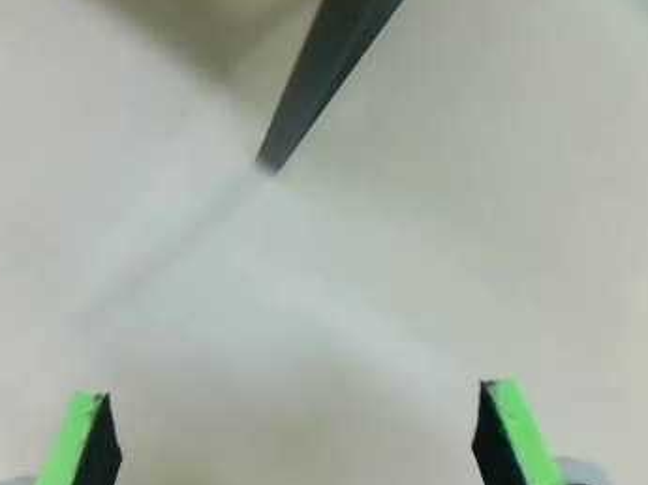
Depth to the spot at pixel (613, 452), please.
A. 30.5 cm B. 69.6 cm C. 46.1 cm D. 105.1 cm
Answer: A.
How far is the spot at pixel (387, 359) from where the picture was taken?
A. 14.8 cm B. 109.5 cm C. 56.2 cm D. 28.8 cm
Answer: D.
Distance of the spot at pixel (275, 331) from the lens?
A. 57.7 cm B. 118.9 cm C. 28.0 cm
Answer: C.
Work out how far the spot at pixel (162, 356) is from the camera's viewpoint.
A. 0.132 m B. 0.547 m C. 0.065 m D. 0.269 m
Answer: D.
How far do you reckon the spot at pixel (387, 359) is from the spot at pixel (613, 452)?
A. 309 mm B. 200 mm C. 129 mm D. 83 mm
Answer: C.
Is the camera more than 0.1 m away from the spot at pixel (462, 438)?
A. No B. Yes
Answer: B.
